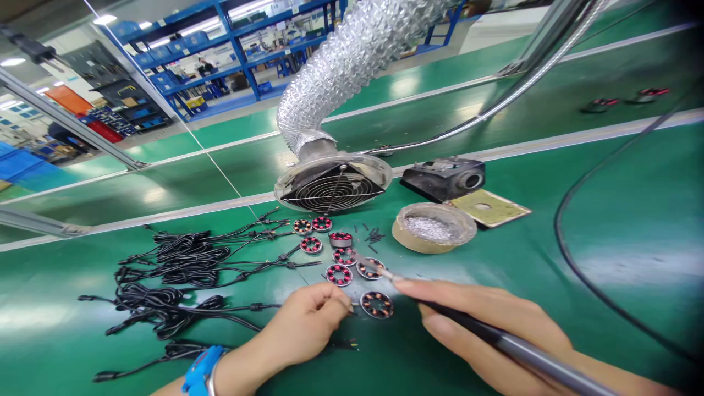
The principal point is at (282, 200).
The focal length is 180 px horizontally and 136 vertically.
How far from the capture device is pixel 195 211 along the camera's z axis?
0.466 m

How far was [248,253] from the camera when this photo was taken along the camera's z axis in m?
0.332

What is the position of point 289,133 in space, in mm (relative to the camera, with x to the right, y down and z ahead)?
(13, -175, 342)

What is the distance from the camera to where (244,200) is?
452 millimetres

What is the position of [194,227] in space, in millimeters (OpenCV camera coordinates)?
(-220, 87, 435)

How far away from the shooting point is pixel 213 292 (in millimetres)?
325

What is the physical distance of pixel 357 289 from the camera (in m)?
0.245

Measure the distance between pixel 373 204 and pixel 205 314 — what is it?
371 mm

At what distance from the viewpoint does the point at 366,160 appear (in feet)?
0.716

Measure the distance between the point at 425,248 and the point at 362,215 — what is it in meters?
0.112

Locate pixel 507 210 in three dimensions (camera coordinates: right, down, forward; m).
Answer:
(0.336, 0.019, 0.262)

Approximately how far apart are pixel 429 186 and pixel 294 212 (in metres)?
0.270

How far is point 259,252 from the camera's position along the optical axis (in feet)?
1.072

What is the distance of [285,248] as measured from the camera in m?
0.317

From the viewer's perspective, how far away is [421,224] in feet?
0.928
